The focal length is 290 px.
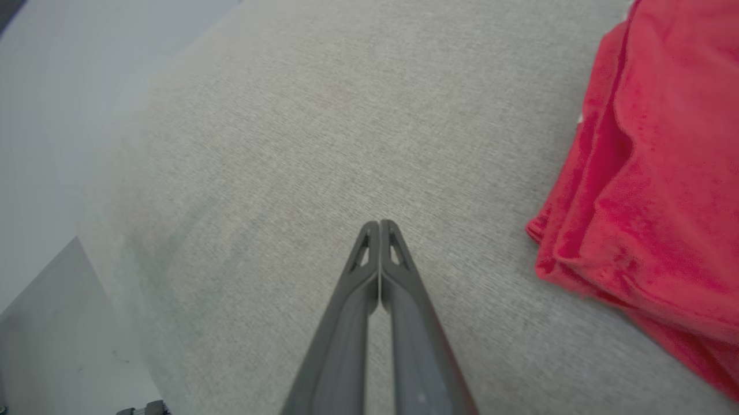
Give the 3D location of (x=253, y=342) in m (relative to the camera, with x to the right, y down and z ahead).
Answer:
(-0.065, 0.079, 0.164)

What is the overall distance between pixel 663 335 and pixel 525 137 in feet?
0.354

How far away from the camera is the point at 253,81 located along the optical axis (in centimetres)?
27.3

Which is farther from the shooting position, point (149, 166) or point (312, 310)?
point (149, 166)

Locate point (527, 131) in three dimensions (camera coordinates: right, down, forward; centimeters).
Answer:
(9.2, -4.2, 16.1)

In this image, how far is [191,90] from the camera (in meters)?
0.310

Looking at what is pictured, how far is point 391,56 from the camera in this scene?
0.745ft

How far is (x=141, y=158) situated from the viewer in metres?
0.283

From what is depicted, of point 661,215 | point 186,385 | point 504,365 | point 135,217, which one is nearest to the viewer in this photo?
point 661,215

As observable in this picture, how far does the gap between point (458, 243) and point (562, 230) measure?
0.053 metres

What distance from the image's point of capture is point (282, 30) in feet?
1.009

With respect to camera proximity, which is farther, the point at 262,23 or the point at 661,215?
the point at 262,23

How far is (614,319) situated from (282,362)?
0.157 metres

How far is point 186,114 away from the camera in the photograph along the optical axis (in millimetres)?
288

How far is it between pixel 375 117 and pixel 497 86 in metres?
0.082

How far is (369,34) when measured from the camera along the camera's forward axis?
9.92 inches

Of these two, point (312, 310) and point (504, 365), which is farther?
point (312, 310)

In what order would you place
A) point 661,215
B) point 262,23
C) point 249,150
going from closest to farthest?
point 661,215 → point 249,150 → point 262,23

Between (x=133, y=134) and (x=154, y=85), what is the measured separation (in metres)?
0.086

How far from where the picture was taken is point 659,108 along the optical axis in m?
0.091

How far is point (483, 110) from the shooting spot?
17.6 cm

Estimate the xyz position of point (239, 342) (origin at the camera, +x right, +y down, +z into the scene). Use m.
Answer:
(-0.075, 0.081, 0.167)
